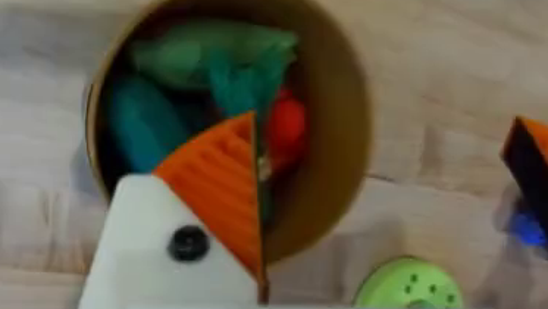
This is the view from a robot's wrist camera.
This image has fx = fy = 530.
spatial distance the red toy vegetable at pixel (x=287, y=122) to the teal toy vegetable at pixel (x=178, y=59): 0.077 m.
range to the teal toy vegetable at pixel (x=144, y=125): 0.231 m.
